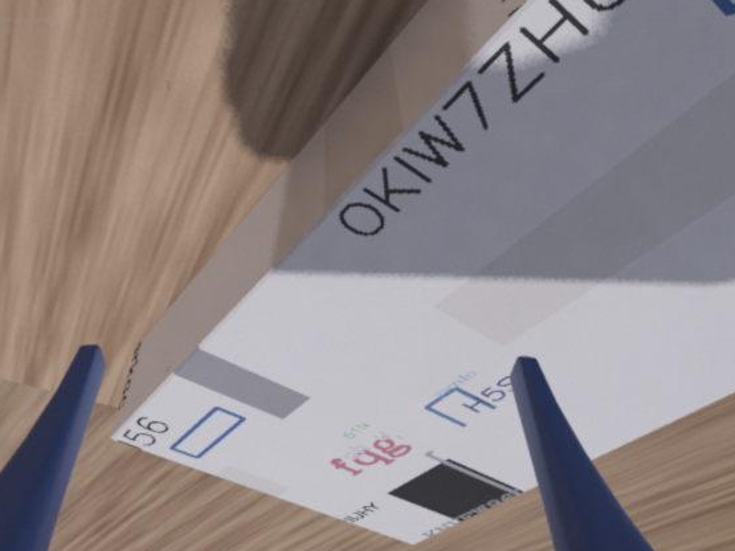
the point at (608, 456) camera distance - 0.302 m
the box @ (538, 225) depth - 0.146 m
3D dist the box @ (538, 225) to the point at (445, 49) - 0.045 m
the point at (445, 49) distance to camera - 0.129 m
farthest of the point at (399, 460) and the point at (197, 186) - the point at (399, 460)
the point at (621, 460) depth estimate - 0.305 m
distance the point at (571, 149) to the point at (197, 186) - 0.104 m
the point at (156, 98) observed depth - 0.163 m
